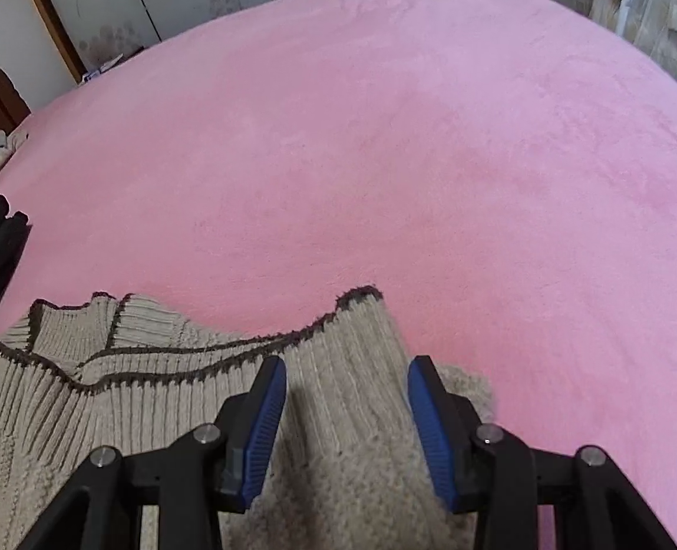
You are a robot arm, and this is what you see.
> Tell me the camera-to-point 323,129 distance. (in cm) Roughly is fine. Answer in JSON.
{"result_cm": 29}
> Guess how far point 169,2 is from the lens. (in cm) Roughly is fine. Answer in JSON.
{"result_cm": 138}
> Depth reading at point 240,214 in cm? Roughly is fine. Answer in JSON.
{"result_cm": 25}
